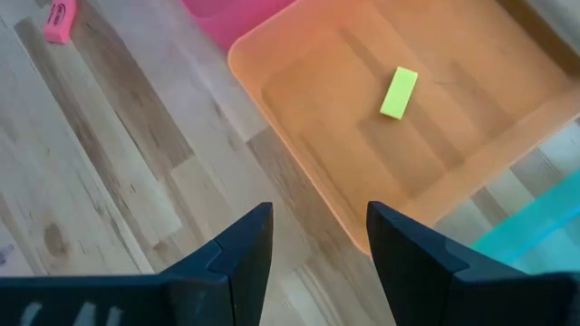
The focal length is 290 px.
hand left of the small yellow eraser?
Yes.
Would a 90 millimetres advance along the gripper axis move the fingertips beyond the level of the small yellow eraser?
No.
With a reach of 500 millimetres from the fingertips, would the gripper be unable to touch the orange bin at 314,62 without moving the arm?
No.
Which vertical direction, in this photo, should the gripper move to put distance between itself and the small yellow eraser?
down
